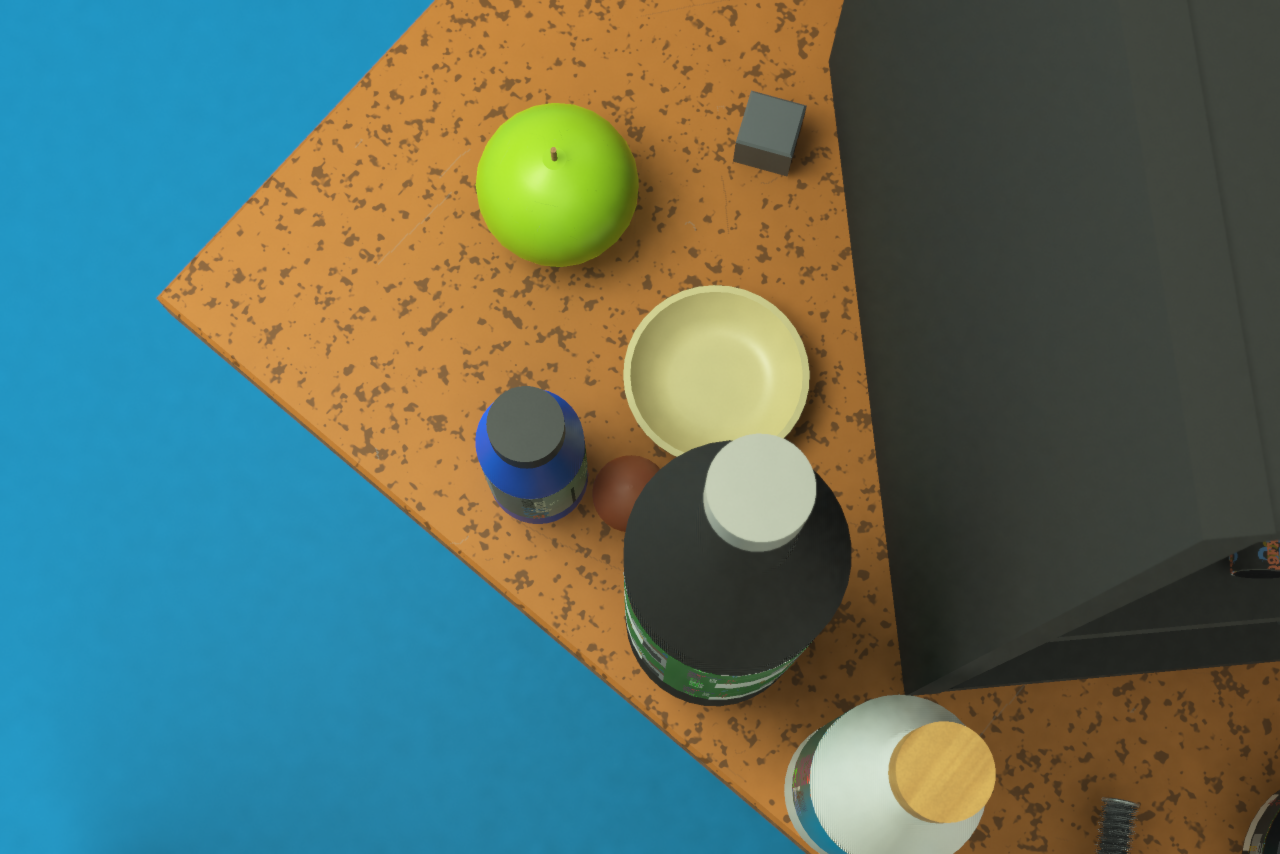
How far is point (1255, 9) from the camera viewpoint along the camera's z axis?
0.40 metres

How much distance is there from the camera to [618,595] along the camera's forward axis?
0.80 m

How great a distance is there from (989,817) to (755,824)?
78.1 centimetres

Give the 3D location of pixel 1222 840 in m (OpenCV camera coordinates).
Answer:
(0.245, 0.174, 0.775)

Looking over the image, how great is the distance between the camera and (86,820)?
1537mm

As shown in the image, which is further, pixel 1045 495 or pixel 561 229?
pixel 561 229

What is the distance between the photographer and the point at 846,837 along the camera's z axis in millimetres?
634

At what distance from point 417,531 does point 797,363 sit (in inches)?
32.98

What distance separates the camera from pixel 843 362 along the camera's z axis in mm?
819

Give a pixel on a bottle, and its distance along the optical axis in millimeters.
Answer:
(533, 454), 706 millimeters

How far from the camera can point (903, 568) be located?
0.76 metres

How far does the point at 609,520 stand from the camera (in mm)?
781

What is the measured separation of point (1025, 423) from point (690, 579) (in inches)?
4.62

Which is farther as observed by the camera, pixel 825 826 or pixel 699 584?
pixel 825 826

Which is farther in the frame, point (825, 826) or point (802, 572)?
point (825, 826)

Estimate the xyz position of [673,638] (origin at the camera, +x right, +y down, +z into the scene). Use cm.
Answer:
(1.1, 6.9, 60.3)

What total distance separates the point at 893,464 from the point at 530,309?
0.18 meters

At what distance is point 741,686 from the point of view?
0.69 meters
